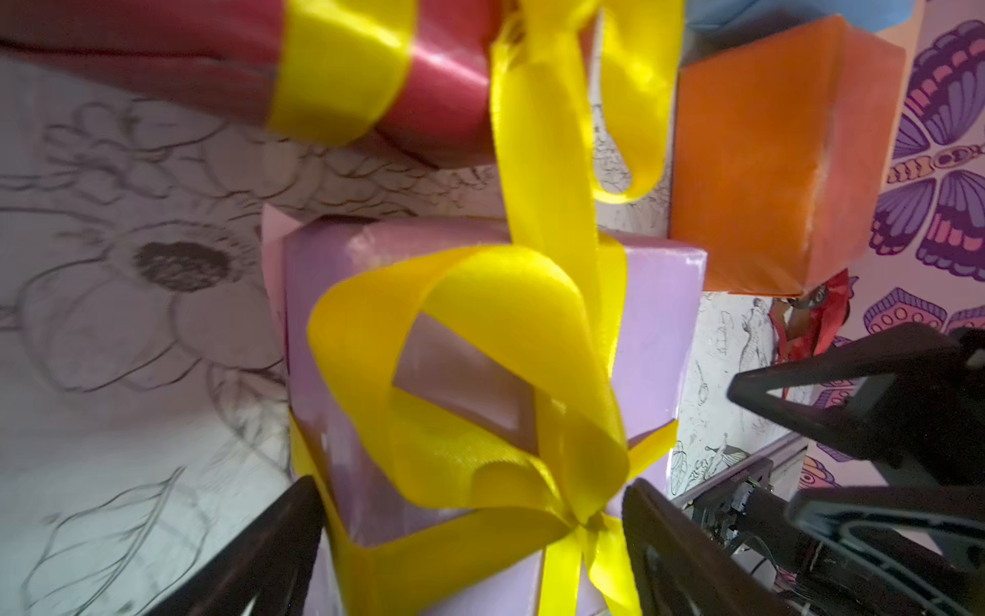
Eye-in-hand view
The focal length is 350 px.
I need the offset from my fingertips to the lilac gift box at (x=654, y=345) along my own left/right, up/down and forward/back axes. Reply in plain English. 6.4 centimetres right, 1.9 centimetres up and 4.2 centimetres forward in the hand's frame.
